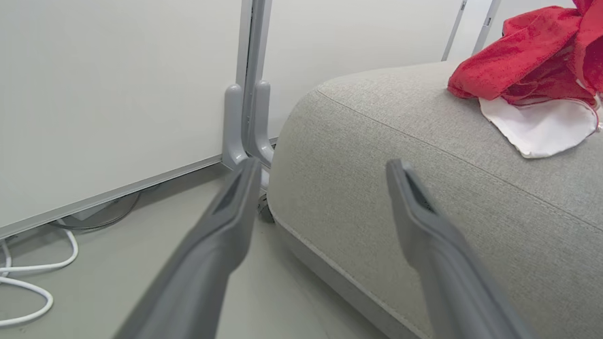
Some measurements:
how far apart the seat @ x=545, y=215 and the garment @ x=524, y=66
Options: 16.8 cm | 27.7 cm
16.8 cm
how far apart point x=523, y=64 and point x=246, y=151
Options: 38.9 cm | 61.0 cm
61.0 cm
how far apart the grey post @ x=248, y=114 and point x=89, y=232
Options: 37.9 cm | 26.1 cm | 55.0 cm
37.9 cm
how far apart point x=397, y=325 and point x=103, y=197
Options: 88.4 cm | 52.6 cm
52.6 cm
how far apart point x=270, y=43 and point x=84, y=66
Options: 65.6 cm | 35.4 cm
35.4 cm
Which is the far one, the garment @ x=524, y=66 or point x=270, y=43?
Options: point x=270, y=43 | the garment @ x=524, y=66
point x=270, y=43
